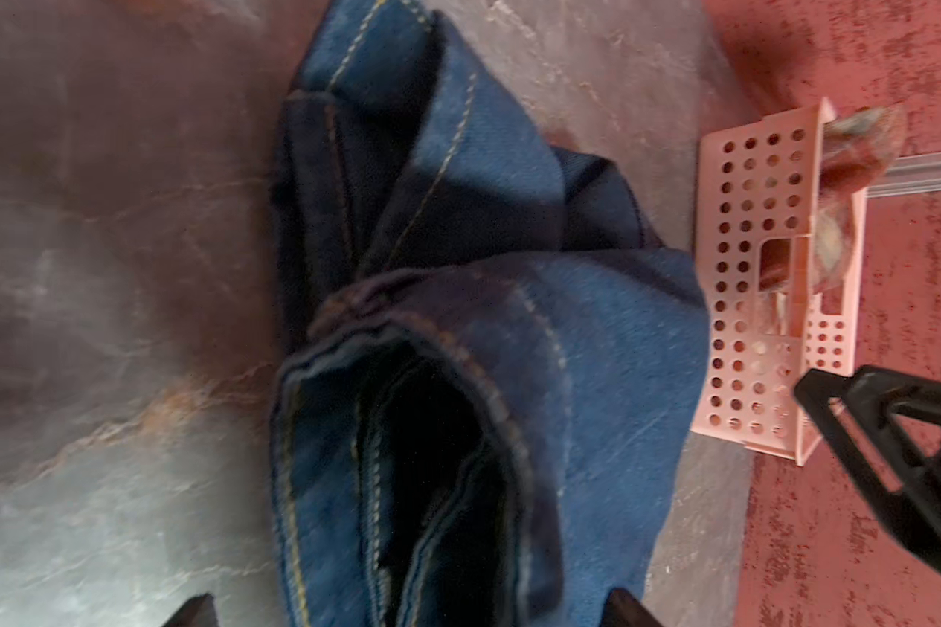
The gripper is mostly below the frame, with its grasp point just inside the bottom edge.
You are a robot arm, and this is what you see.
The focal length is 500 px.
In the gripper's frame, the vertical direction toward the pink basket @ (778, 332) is down.
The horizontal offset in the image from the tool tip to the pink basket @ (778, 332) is 28.5 centimeters to the right.
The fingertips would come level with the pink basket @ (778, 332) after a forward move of 27.6 centimeters.
